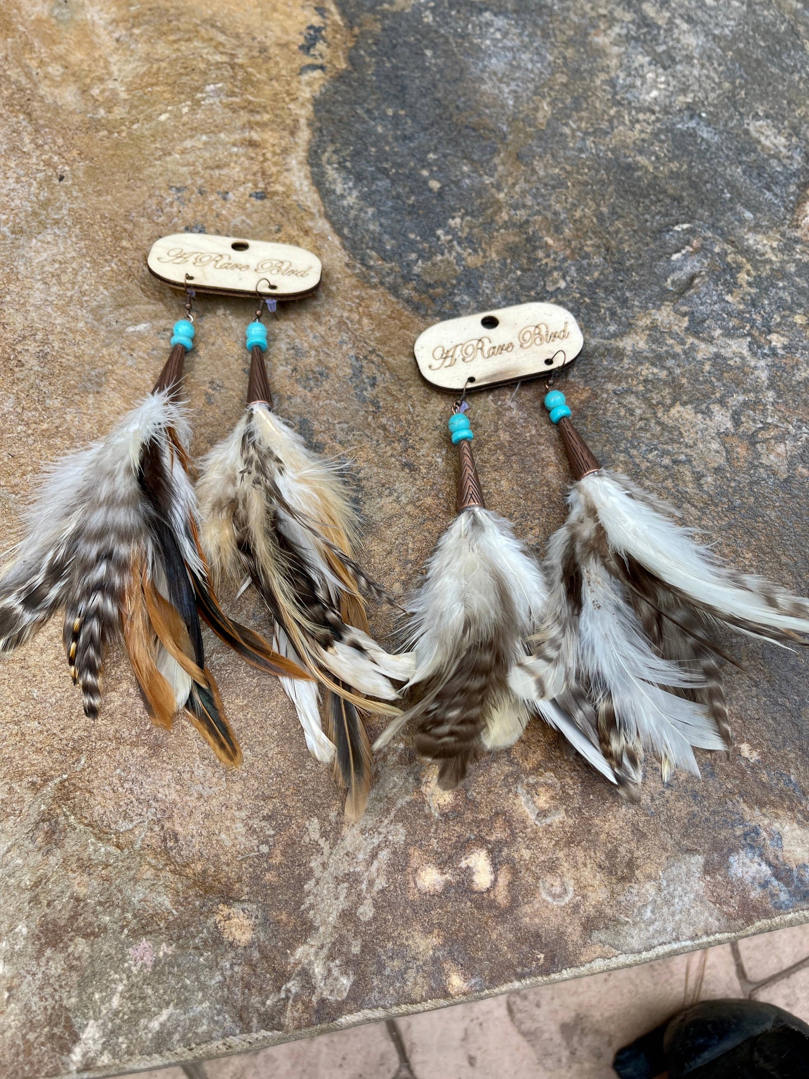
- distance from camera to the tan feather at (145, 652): 0.234 metres.
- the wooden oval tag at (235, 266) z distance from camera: 0.286 metres.
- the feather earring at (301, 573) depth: 0.243 metres.
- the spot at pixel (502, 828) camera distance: 0.224 metres.
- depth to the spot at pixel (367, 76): 0.322 metres.
